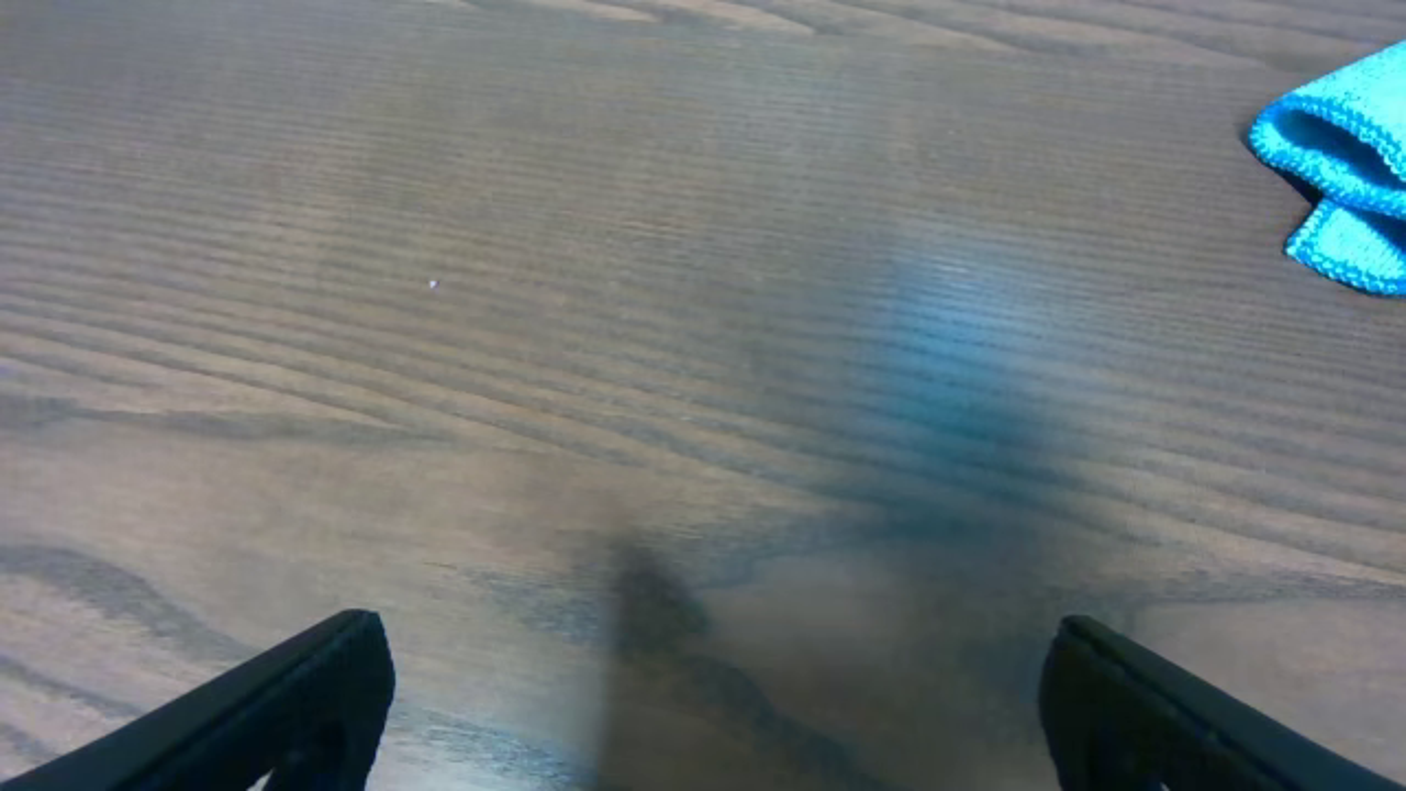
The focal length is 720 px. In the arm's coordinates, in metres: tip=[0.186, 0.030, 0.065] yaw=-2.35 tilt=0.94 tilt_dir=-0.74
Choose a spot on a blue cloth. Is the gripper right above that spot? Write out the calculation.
Blue cloth: pixel (1330, 132)
Going straight down, the gripper lands at: (718, 702)
Gap right in the image ≈ 0.183 m
Gap up in the image ≈ 0.156 m
Image right, in the arm's axes = (cos(yaw), sin(yaw)) = (cos(-2.35), sin(-2.35)) = (-0.703, -0.711)
Image up, in the arm's axes = (-sin(yaw), cos(yaw)) = (0.711, -0.703)
Move = gap right * image right + gap up * image up = 0.183 * (-0.703, -0.711) + 0.156 * (0.711, -0.703) = (-0.018, -0.240) m
Goal = tip + move = (0.186, 0.030) + (-0.018, -0.240) = (0.168, -0.210) m
Length of the move = sqrt((-0.018)^2 + (-0.240)^2) = 0.241 m
Lined up (within 0.02 m)? 0.241 >= 0.02, so no
